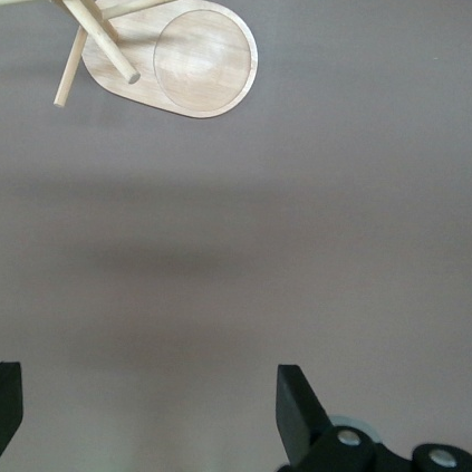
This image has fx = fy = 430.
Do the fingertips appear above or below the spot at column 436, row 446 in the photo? Above
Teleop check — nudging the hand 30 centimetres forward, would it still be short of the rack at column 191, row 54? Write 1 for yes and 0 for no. 1
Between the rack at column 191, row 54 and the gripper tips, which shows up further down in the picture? The gripper tips
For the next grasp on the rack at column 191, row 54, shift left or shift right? Right
